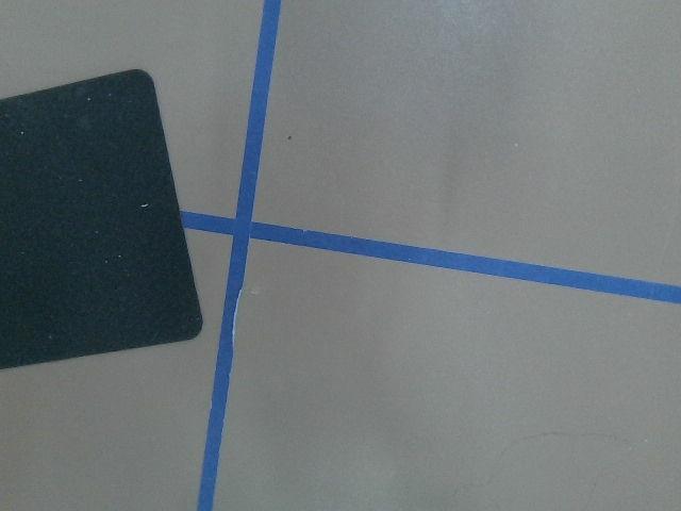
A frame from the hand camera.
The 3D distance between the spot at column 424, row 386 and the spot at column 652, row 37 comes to 0.236 m.
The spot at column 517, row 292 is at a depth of 0.289 m.
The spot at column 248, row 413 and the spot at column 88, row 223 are 0.154 m apart.
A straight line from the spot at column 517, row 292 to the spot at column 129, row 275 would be 0.236 m long.
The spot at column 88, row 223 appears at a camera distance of 0.302 m.
